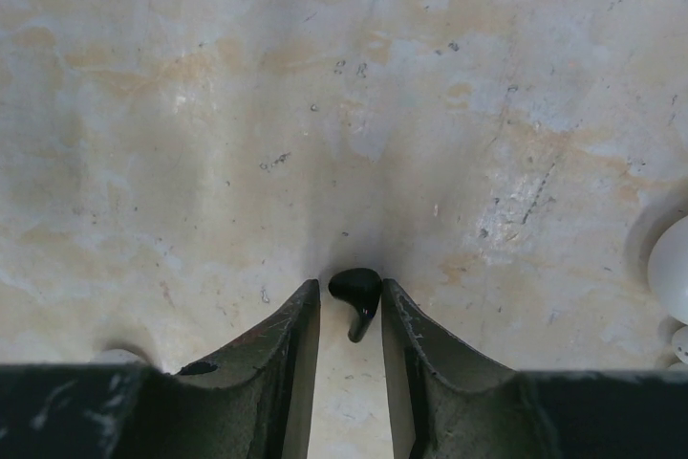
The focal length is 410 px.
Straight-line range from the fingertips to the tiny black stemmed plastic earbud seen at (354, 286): 0.2 cm.
